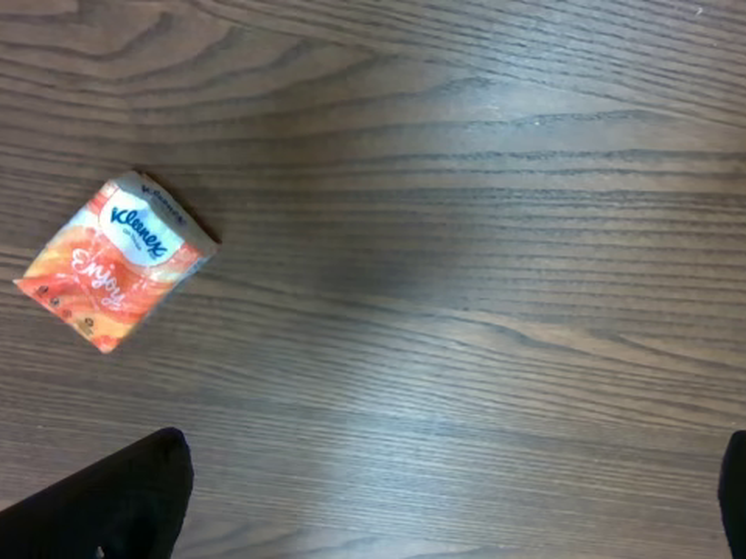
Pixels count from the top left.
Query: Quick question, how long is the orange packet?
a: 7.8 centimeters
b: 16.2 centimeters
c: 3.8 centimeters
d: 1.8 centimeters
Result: a
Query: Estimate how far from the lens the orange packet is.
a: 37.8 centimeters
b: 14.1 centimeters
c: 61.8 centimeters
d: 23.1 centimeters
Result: d
